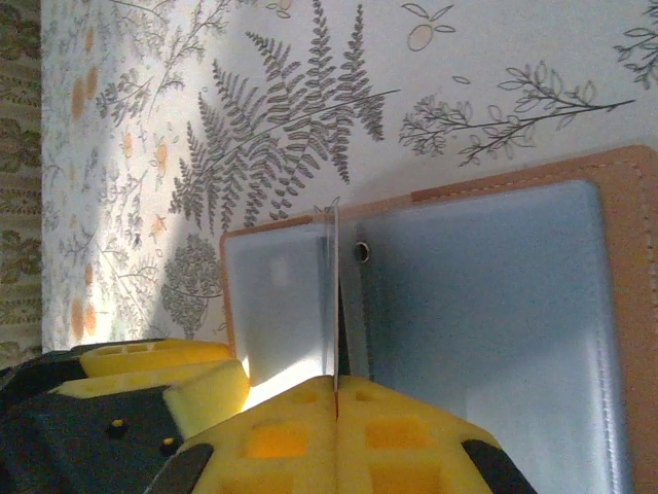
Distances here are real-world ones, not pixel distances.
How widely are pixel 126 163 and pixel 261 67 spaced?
16.0 cm

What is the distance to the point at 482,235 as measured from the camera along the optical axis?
107 mm

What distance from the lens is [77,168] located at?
36.8 centimetres

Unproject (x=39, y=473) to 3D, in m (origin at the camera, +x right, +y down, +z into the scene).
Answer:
(-0.087, 0.067, 0.118)

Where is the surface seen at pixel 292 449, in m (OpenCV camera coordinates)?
(-0.007, 0.037, 0.072)

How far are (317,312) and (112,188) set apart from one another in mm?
242

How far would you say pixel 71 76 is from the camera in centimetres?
37.9

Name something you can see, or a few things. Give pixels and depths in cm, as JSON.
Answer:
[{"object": "card holder", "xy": [627, 309], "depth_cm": 8.6}, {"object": "credit card", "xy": [333, 298], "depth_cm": 13.1}]

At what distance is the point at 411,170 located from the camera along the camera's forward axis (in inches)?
4.91

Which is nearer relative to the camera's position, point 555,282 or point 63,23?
point 555,282

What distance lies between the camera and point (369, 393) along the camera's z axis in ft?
0.267

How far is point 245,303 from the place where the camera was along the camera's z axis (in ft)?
0.555

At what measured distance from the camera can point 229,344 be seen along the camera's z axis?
0.190m

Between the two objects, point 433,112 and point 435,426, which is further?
point 433,112

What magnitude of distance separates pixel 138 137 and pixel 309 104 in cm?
16.9

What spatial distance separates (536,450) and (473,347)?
2.8 cm

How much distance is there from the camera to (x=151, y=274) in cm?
25.8

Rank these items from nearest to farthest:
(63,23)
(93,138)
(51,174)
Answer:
(93,138)
(63,23)
(51,174)
